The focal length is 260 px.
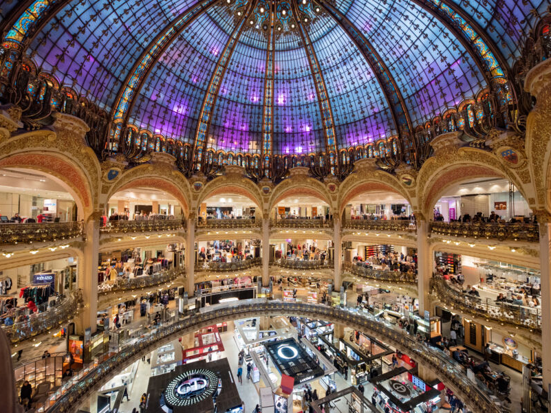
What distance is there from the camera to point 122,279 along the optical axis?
21.4 meters

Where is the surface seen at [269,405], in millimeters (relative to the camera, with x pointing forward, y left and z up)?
(16973, 383, -12812)

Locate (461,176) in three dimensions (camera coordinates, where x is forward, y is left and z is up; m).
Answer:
(19.38, -13.79, 2.18)

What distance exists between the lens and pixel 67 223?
670 inches

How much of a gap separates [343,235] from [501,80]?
1772cm

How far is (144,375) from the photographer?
872 inches

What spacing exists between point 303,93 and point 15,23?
21.1 meters

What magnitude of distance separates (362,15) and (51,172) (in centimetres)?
2425

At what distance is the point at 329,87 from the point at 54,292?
29557 mm

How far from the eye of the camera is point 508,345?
18.3 m

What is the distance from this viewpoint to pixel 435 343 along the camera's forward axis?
65.3 feet

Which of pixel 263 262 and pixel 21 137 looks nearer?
pixel 21 137

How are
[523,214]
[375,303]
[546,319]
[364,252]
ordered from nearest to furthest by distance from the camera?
1. [546,319]
2. [523,214]
3. [375,303]
4. [364,252]

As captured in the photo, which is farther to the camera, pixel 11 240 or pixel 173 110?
pixel 173 110

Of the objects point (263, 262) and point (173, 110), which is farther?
point (263, 262)

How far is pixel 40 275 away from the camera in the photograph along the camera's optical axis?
18.6m

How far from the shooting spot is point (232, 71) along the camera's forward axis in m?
25.1

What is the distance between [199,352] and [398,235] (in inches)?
806

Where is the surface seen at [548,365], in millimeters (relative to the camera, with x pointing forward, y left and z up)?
(12781, -13358, -7767)

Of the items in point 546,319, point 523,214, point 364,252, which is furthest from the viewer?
point 364,252

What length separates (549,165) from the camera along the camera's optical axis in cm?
1240

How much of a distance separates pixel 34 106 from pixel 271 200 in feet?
66.4

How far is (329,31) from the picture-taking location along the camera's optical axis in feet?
72.5
